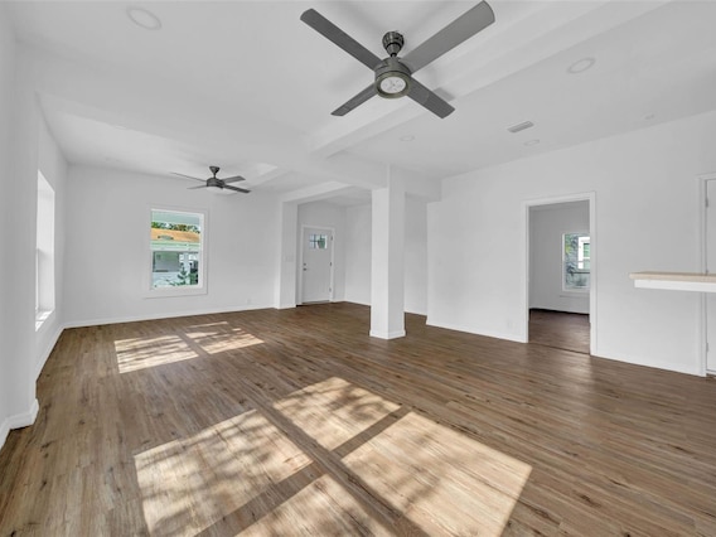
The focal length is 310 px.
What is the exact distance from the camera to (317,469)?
5.90 ft

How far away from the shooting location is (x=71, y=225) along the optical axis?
532 cm

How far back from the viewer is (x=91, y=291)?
550cm

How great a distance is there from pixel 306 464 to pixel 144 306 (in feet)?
18.4

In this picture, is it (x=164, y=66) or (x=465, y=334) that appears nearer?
(x=164, y=66)

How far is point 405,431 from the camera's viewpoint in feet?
7.18

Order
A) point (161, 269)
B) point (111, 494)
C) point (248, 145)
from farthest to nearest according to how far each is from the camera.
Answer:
point (161, 269) → point (248, 145) → point (111, 494)

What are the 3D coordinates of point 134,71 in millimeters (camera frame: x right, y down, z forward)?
(-1827, -1618, 2639)

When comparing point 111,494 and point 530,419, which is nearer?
point 111,494

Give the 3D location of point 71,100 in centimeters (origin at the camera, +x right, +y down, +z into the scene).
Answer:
(-223, -131, 252)

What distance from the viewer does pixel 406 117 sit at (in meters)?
2.93

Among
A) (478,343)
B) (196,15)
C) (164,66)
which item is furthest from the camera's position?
(478,343)

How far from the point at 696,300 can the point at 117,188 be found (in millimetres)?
8391

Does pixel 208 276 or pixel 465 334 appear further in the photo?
pixel 208 276

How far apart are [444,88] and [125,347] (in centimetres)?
483

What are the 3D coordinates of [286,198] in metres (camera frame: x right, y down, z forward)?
(-1.59, -1.58, 7.17)

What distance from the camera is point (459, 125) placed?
11.1 ft

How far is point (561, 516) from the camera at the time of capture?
4.73 feet

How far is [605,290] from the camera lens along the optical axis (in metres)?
3.78

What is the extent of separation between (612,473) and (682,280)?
3.89 ft

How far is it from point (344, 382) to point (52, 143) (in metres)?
4.65

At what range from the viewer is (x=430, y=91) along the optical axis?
7.54 feet

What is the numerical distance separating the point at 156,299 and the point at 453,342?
18.1ft
